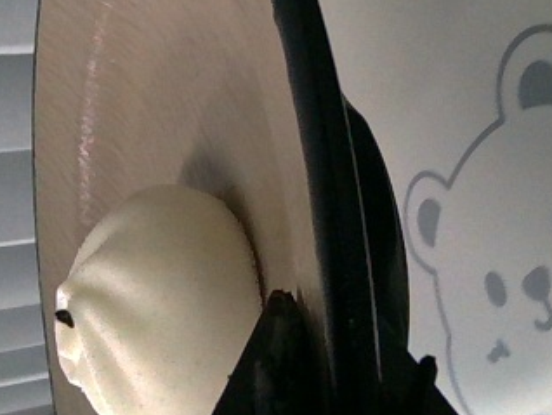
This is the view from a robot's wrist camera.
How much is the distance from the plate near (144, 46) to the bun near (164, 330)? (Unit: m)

I get 0.084 meters.

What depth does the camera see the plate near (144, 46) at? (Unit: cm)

I'd say 18.3 centimeters.

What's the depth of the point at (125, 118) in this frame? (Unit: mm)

The depth is 209 millimeters.

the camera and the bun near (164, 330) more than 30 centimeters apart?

No.

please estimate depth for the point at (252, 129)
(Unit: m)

Roughly 0.133 meters.

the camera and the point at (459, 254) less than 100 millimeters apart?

No.

